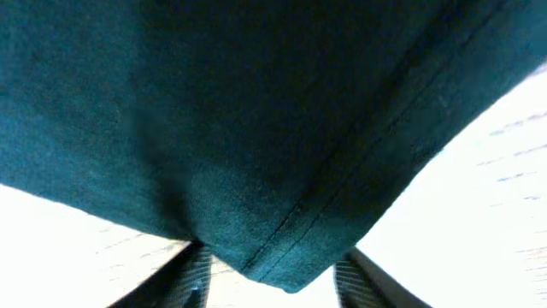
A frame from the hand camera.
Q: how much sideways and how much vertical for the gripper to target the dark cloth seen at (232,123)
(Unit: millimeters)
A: Left: 9 mm, then up: 51 mm
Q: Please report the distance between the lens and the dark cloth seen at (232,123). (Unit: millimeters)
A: 64 mm
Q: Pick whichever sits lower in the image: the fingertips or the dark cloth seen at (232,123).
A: The fingertips
